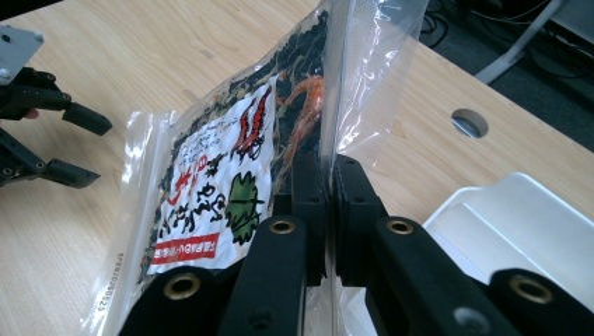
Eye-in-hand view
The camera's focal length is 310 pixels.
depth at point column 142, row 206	30.6 cm
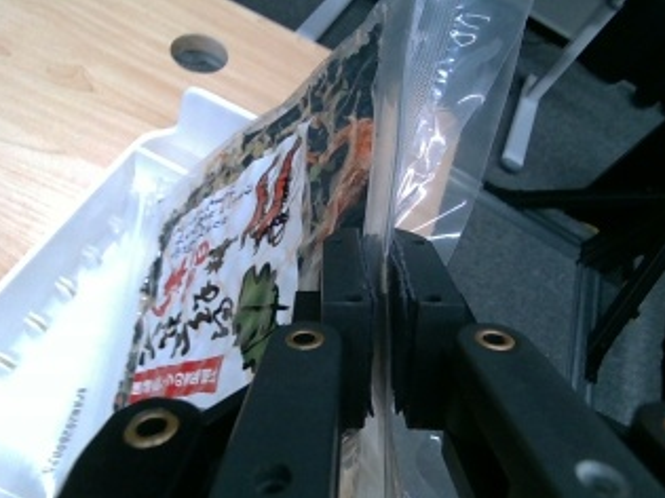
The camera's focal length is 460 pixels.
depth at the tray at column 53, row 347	26.2 cm
